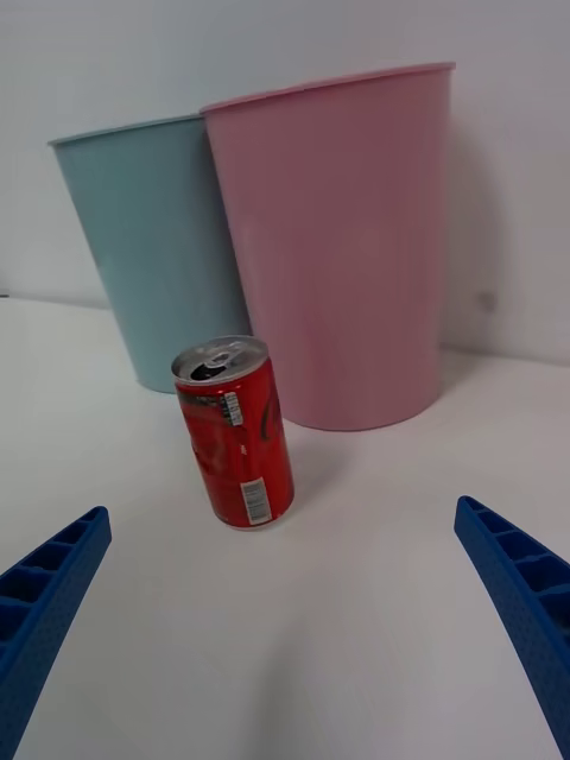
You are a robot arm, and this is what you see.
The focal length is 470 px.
Query: How much does the pink bin at [337, 220] measure along its longest side?
Result: around 21.9 cm
Query: the pink bin at [337, 220] how wide
Result: around 13.9 cm
Query: Quick check: how far is the light blue bin at [153, 217] from the pink bin at [337, 220]?
Result: around 15.7 cm
Query: Next: the light blue bin at [153, 217] or the pink bin at [337, 220], which is closer to the camera?
Result: the pink bin
